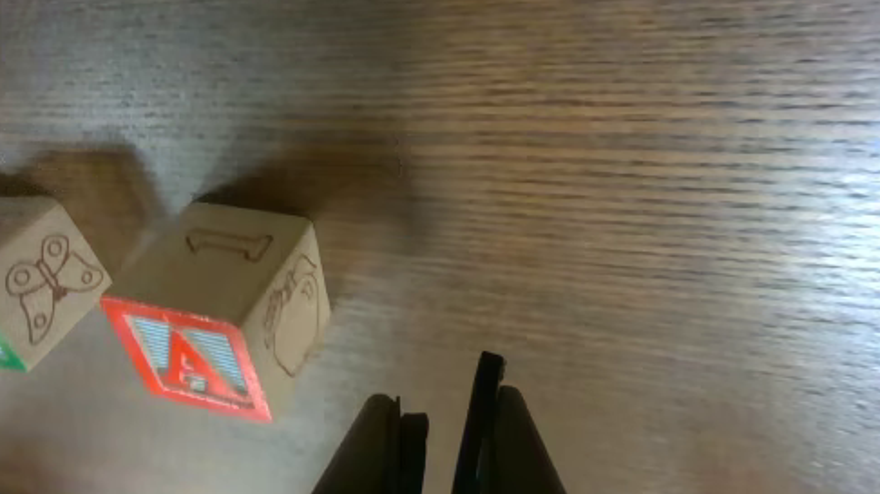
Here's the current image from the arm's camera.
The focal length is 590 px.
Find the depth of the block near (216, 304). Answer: 101 mm
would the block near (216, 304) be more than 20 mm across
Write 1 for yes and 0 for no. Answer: 1
